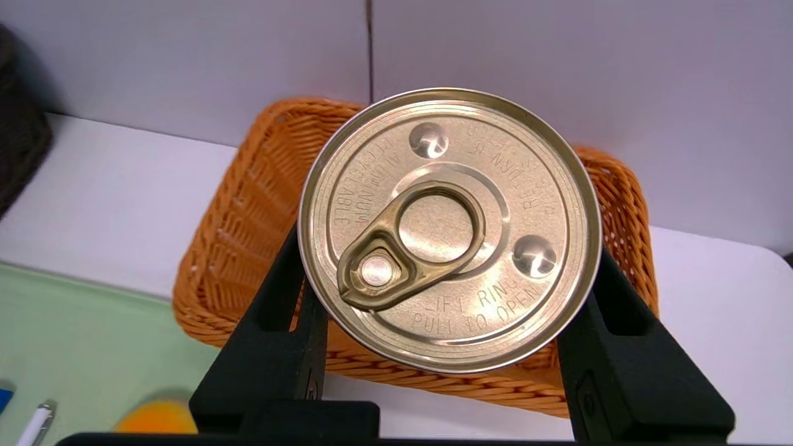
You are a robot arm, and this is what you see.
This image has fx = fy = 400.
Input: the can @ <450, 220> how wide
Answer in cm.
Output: About 7.3 centimetres
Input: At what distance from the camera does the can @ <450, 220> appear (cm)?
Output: About 9.5 centimetres
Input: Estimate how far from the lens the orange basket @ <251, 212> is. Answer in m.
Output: About 0.295 metres
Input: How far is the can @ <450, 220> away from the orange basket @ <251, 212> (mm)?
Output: About 233 millimetres
